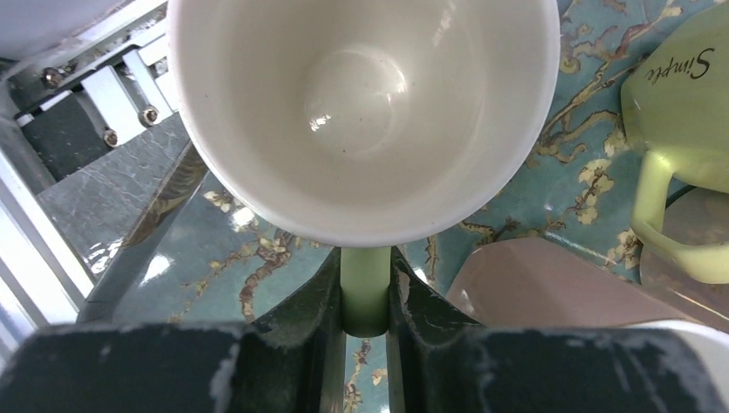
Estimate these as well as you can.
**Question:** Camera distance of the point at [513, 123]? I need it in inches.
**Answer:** The range from the camera to the point at [513, 123] is 3.6 inches.

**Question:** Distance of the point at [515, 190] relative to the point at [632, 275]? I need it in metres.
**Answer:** From the point at [632, 275] to the point at [515, 190] it is 0.084 metres.

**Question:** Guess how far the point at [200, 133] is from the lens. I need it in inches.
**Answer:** In camera coordinates, the point at [200, 133] has a depth of 3.5 inches.

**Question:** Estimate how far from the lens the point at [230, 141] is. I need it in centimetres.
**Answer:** The estimated depth of the point at [230, 141] from the camera is 9.7 centimetres.

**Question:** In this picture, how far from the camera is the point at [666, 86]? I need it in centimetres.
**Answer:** The range from the camera to the point at [666, 86] is 14.3 centimetres.

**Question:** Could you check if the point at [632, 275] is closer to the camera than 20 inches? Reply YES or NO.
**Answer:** YES

